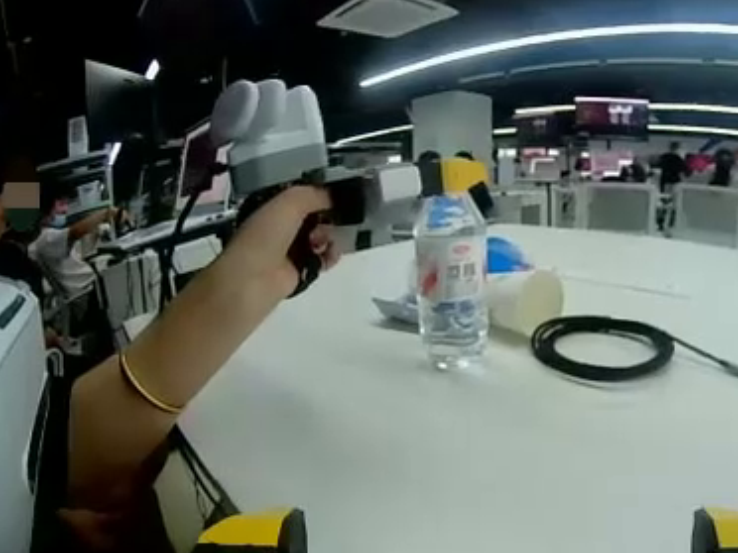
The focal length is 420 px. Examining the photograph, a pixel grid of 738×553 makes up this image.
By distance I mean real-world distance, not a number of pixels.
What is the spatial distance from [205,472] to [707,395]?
0.379m

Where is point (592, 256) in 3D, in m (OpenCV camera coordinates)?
(0.450, -0.049, 0.770)

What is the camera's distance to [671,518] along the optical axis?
14.1 cm

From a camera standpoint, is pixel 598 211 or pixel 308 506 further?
pixel 598 211

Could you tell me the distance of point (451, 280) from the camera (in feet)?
1.080

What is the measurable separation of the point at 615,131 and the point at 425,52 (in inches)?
112.55

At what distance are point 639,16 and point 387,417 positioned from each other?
4.783m

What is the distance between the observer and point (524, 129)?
3.862 m

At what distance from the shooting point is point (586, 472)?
0.637 ft

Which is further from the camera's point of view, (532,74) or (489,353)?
(532,74)

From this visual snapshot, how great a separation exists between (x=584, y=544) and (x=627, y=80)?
6.125 m

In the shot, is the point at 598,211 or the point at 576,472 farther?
the point at 598,211

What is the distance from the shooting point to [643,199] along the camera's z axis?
2156 mm

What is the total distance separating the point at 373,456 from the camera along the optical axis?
0.248 m

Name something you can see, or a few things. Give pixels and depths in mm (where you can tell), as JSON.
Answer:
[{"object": "bottle", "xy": [449, 286], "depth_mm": 330}, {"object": "black cable", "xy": [606, 343]}]

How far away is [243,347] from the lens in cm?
47.6

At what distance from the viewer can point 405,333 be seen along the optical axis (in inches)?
17.86

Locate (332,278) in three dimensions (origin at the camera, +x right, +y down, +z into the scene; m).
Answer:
(-0.068, 0.003, 0.778)
